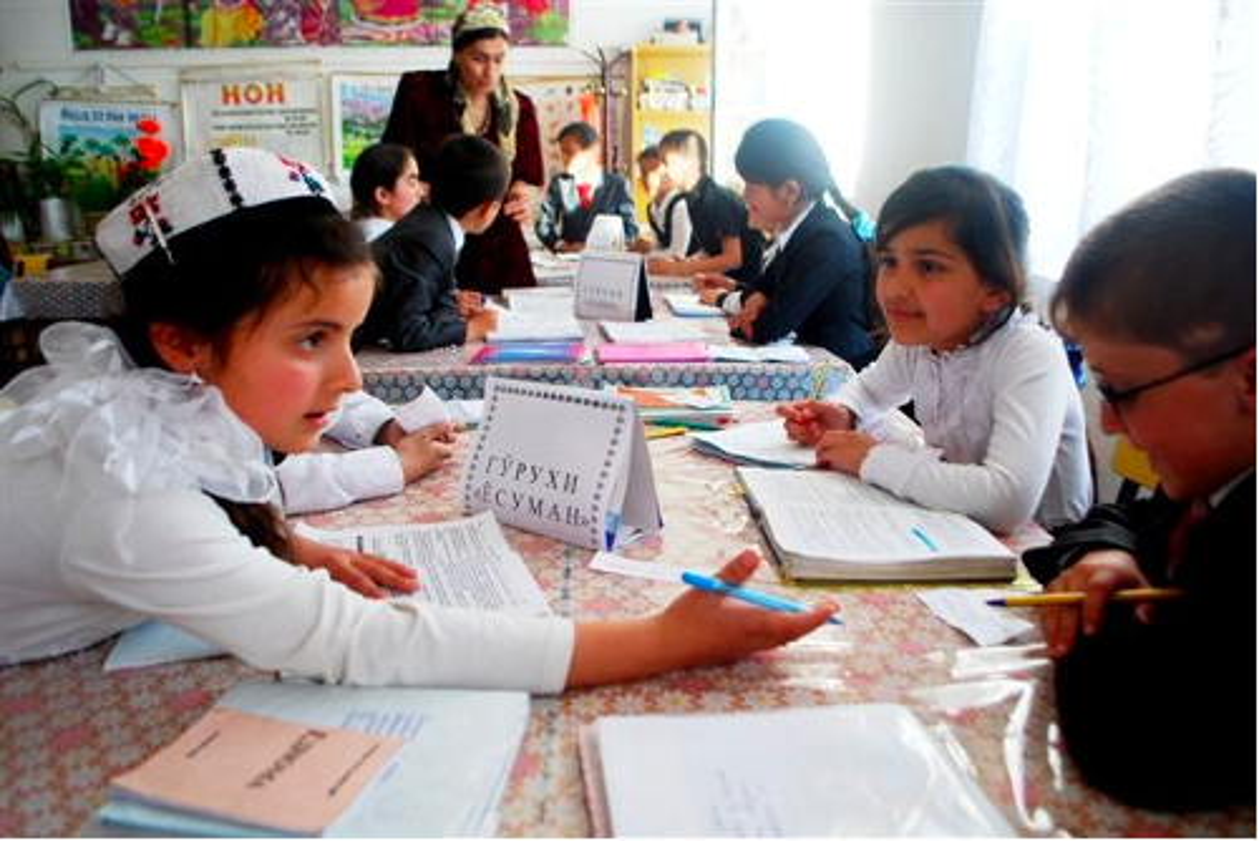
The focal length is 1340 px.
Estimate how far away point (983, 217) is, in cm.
151.3
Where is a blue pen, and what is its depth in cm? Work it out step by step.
Position in the image: (749, 595)
Edges: (683, 577), (842, 623)
Span in the image = sqrt((842 - 683)**2 + (623 - 577)**2) = 166 px
Actual span ~ 12.6 cm
Distance from the camera = focal length * actual span / span in the image = 1340 * 12.6 / 166 = 101.7 cm
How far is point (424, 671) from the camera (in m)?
0.97
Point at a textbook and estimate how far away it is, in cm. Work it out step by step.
Position in the image: (867, 532)
Edges: (749, 504), (1016, 567)
Span in the image = sqrt((1016 - 749)**2 + (567 - 504)**2) = 274 px
Actual span ~ 25.6 cm
Distance from the camera = focal length * actual span / span in the image = 1340 * 25.6 / 274 = 125.2 cm
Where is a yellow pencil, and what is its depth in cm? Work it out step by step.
Position in the image: (1081, 598)
Edges: (988, 603), (1179, 595)
Span in the image = sqrt((1179 - 988)**2 + (603 - 595)**2) = 191 px
Actual span ~ 14.4 cm
Distance from the camera = focal length * actual span / span in the image = 1340 * 14.4 / 191 = 101.0 cm
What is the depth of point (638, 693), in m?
0.98
